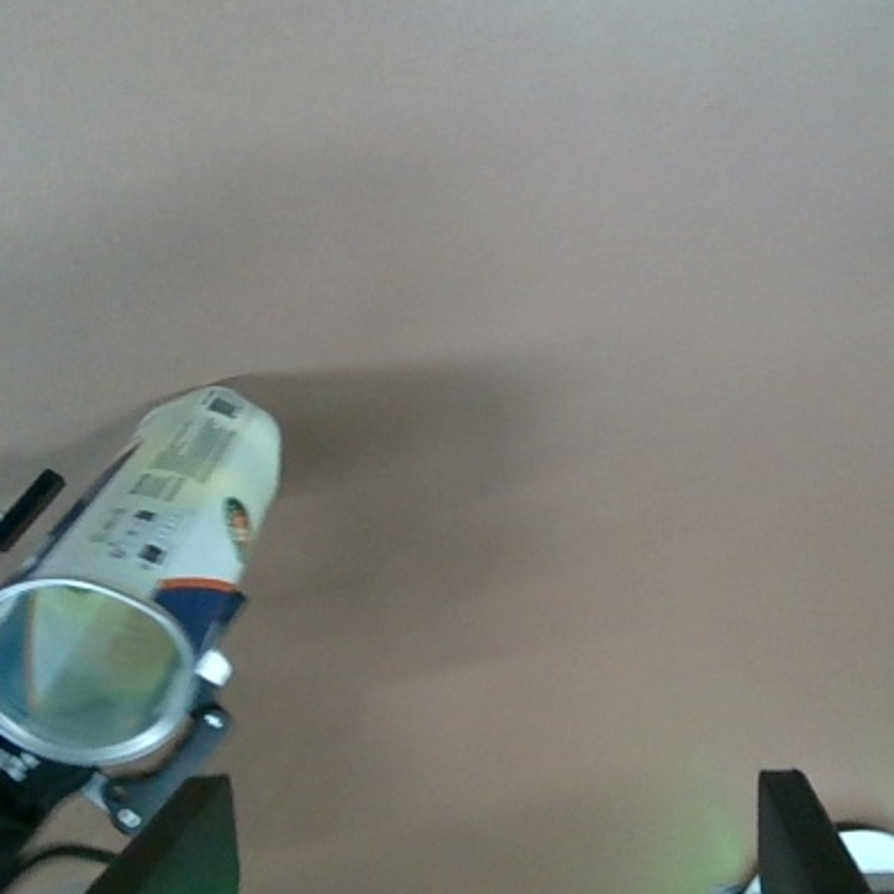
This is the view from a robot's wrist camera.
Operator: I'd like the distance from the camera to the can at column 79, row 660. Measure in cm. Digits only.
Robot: 34.5
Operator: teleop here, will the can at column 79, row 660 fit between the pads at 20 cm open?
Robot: Yes.
